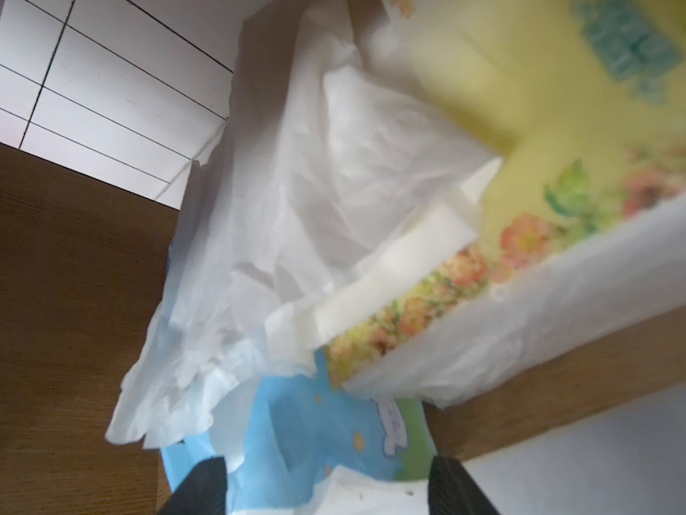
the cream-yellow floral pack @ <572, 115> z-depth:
60 mm
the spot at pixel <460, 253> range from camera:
68 mm
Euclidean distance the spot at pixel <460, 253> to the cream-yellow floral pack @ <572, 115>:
25 mm
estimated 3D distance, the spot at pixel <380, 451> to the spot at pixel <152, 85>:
436 mm
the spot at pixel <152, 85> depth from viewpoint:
411 mm
